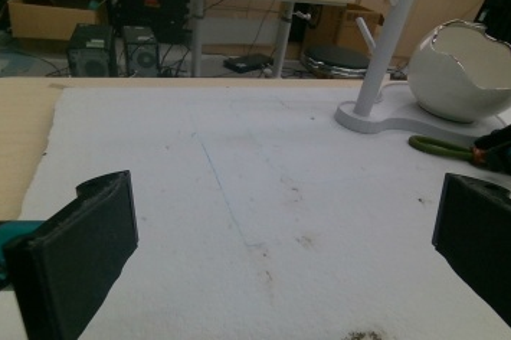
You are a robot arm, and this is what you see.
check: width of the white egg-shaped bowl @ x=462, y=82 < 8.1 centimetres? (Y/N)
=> N
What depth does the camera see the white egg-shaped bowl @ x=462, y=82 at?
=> 14.0 inches from the camera.
